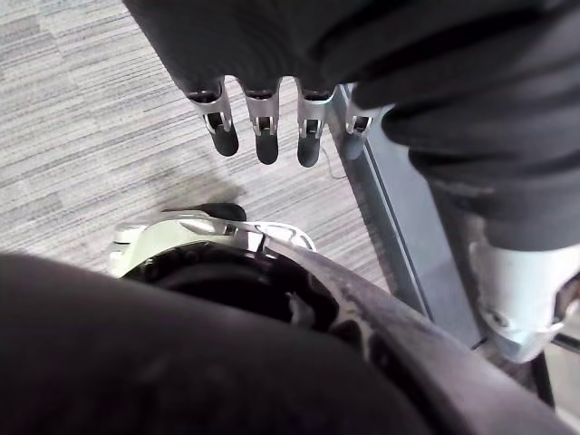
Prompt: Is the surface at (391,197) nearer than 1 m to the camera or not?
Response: Yes.

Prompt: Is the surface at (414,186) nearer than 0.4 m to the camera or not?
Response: No.

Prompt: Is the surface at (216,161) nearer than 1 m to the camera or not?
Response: Yes.

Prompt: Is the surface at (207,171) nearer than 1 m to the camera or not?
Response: Yes.

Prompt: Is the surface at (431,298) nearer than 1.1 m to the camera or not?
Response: Yes.

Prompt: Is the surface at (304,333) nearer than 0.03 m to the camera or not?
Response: No.

